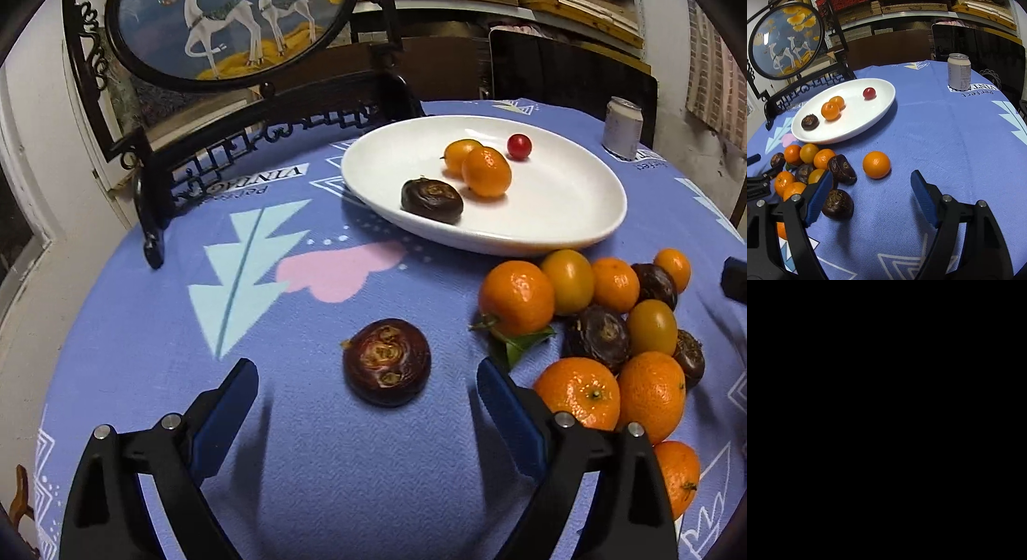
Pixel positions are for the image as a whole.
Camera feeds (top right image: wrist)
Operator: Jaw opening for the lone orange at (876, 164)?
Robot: 3.4 centimeters
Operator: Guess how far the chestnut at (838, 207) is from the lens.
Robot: 13.3 centimeters
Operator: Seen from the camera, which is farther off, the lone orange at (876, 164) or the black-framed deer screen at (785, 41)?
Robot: the black-framed deer screen
